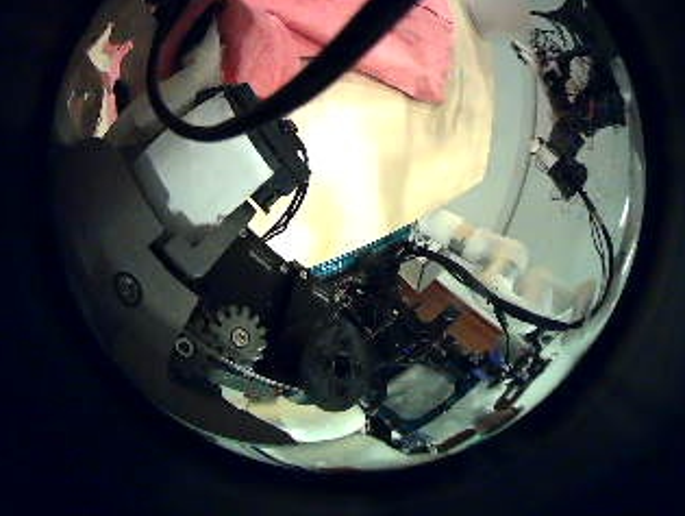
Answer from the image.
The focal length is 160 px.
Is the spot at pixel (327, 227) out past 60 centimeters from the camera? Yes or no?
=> no
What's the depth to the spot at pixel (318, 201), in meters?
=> 0.228
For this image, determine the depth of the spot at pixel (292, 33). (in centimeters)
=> 5.4
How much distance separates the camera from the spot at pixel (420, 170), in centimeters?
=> 28.2
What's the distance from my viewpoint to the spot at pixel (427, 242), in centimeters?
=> 50.0
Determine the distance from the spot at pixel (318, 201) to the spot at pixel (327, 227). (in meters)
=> 0.052
